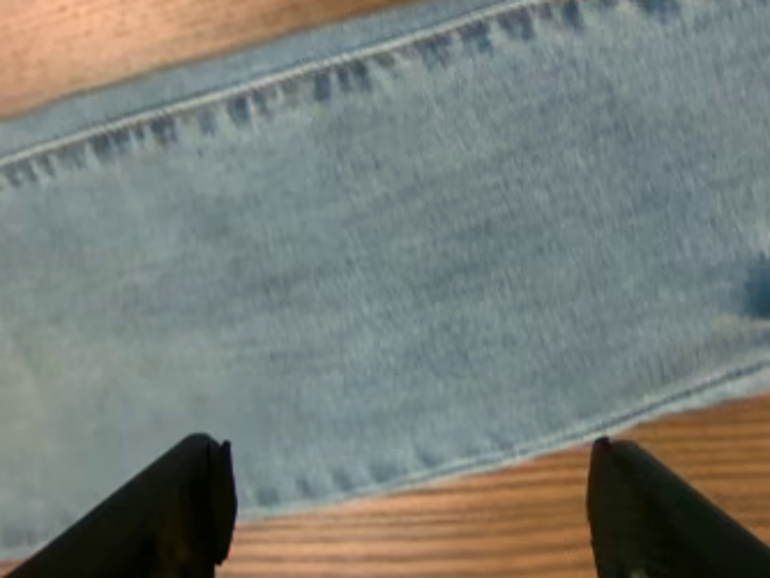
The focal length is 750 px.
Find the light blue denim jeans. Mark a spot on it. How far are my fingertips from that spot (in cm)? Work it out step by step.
Where the fingertips would meet: at (408, 472), depth ≈ 9.5 cm
Light blue denim jeans: at (487, 224), depth ≈ 21.9 cm
Forward = object depth − fingertip depth = 21.9 − 9.5 = 12.4 cm
Right of the fingertips ≈ 2.3 cm
Down from the fingertips ≈ -2.7 cm
Straight-line distance = √(forward² + right² + down²) = √(12.4² + 2.3² + (-2.7)²) = 12.9 cm
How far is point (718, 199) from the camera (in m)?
0.200
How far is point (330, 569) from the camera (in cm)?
27.3
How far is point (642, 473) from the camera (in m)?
0.080
